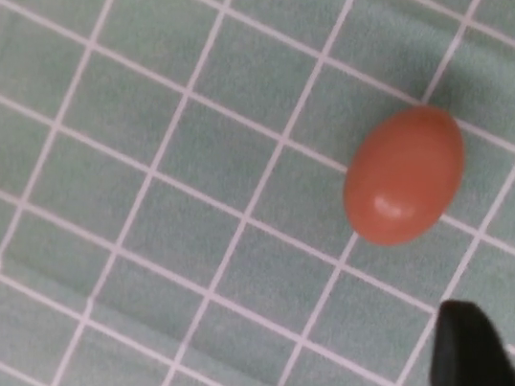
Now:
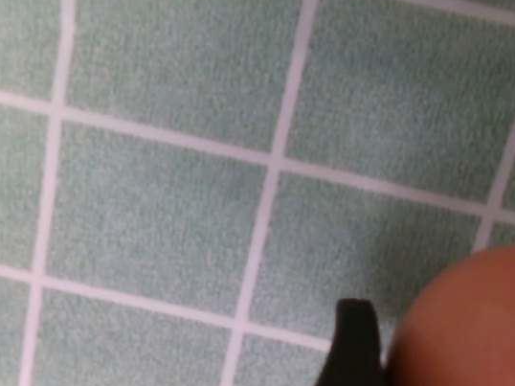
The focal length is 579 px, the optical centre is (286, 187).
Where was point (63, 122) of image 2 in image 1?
[224, 14]
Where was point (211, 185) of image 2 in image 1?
[287, 62]
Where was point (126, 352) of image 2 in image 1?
[221, 142]
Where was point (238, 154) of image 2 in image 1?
[305, 49]
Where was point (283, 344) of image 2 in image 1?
[303, 155]
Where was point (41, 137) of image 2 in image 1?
[211, 19]
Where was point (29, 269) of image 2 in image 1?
[184, 86]
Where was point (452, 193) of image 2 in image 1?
[405, 91]
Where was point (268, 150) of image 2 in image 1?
[320, 50]
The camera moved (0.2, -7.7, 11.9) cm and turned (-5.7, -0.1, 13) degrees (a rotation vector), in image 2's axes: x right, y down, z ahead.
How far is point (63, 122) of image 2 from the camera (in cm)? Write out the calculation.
Same point in image 1: (224, 14)
Lens distortion: small
Without the rotation = (224, 14) rotated by (5.7, 0.1, -13) degrees = (178, -31)
Disparity in y = -31 - 122 = -153 px
Pixels from centre = -31 - 187 = -218 px
Depth = (focal length * move down - pixels from centre * move ahead) / disparity = (579 * (-7.7) - (-218) * 11.9) / (-153) = (-4458.3 - (-2594.2)) / (-153) = -1864.1 / (-153) = 12.2 cm
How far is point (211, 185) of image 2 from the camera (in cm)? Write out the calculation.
Same point in image 1: (287, 62)
Lens distortion: small
Without the rotation = (287, 62) rotated by (5.7, 0.1, -13) degrees = (253, 4)
Disparity in y = 4 - 185 = -181 px
Pixels from centre = 4 - 187 = -183 px
Depth = (focal length * move down - pixels from centre * move ahead) / disparity = (579 * (-7.7) - (-183) * 11.9) / (-181) = (-4458.3 - (-2177.7)) / (-181) = -2280.6 / (-181) = 12.6 cm
